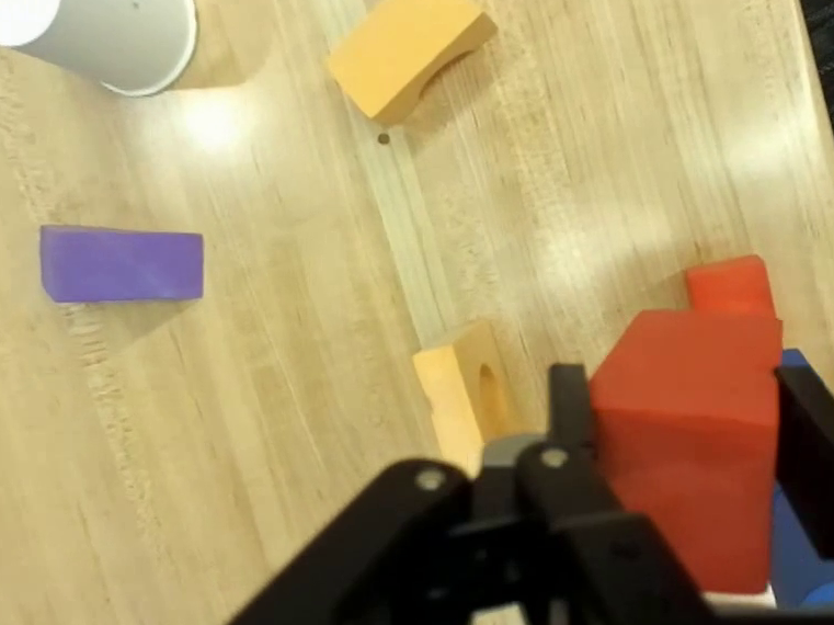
the purple wedge-shaped block located at x=105, y=264 width across (inches)	1.5
the yellow holed block located at x=427, y=25 camera distance (inches)	15.0
distance from camera to the purple wedge-shaped block located at x=105, y=264 (inches)	16.9
